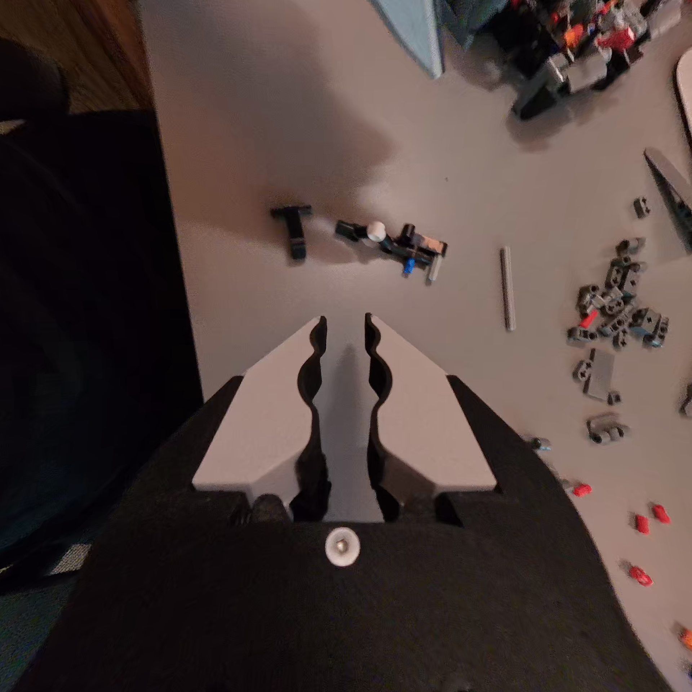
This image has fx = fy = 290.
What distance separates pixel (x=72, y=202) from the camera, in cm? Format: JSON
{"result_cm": 22.1}
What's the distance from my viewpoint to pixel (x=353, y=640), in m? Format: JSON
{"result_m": 0.040}
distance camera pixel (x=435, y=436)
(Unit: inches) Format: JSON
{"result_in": 2.9}
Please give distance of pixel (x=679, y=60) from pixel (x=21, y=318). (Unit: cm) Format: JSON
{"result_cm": 49.9}
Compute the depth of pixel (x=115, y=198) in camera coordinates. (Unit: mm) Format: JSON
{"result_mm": 257}
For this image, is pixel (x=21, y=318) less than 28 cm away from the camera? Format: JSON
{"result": true}
